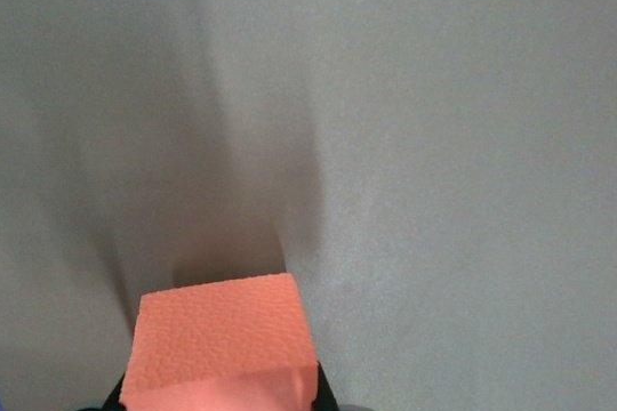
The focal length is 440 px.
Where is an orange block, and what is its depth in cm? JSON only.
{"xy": [219, 387], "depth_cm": 12.1}
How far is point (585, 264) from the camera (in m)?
0.184
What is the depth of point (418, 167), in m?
0.169
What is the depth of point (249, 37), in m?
0.153
